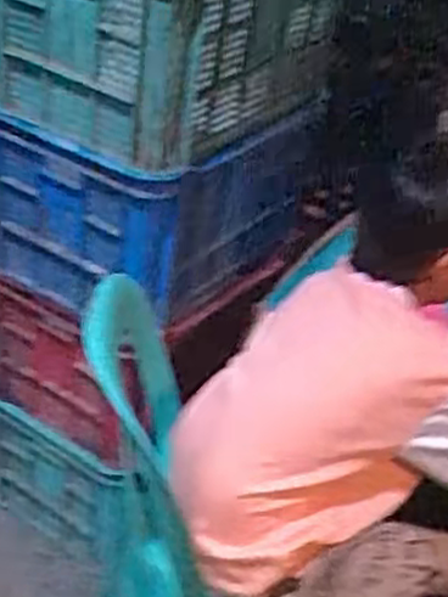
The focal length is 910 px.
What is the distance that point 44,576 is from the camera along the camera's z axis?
1.617 m

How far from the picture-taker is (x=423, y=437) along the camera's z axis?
1.158 meters

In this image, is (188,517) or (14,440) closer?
(188,517)

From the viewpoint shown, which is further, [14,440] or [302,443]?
[14,440]

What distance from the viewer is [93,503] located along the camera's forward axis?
1.537 meters

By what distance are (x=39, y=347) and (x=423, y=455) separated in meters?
0.636

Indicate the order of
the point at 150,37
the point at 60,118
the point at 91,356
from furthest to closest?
the point at 91,356, the point at 60,118, the point at 150,37

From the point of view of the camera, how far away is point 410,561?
1199mm

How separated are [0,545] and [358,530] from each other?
76.7 centimetres

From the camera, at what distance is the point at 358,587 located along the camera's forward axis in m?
1.166

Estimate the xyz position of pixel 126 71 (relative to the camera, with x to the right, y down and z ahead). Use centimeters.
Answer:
(-12.3, -28.5, 114.7)

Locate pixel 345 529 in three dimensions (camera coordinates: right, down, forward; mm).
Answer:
(155, 297, 1177)

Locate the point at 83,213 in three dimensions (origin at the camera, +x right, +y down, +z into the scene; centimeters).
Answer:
(-20.2, -12.2, 130.3)

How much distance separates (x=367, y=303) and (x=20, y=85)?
55.0cm

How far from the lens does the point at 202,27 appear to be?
1.191 metres

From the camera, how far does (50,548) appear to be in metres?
1.620

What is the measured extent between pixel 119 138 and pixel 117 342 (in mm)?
299

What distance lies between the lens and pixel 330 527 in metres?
1.170

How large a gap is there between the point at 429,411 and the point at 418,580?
229 mm

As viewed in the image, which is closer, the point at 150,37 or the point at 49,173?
the point at 150,37

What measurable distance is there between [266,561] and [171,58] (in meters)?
0.632

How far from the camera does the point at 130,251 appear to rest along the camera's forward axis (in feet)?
4.275

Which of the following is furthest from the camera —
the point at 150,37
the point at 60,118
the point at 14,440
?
the point at 14,440
